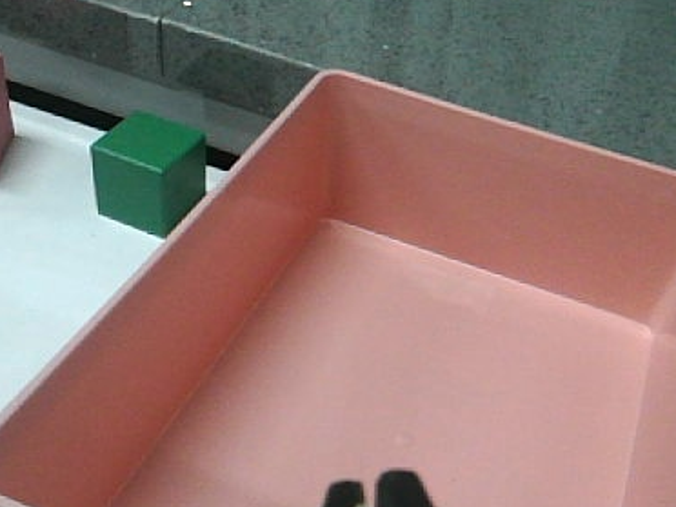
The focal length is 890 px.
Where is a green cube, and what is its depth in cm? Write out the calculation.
Pixel: (149, 159)
Edges: (129, 224), (164, 119)
Apparent size = √((164 − 129)² + (224 − 119)²) = 111 px
Physical size ≈ 6.6 cm
Depth = focal length × physical size ÷ apparent size = 890 × 6.6 ÷ 111 = 52.9 cm
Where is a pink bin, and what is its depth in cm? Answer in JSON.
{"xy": [466, 298], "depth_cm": 52.4}
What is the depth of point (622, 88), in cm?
55.3
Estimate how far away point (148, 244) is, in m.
0.532
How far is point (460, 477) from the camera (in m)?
0.429
